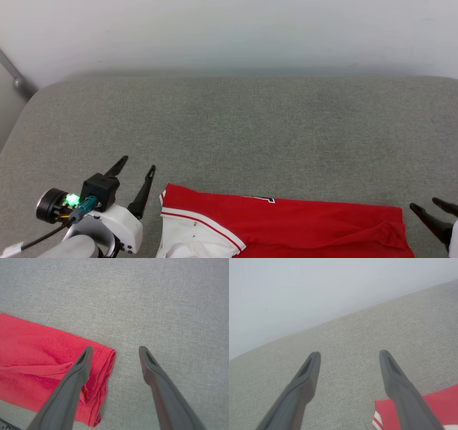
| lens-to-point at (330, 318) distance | 65 cm |
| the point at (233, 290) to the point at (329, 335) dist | 38 cm |
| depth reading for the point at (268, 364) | 38 cm |
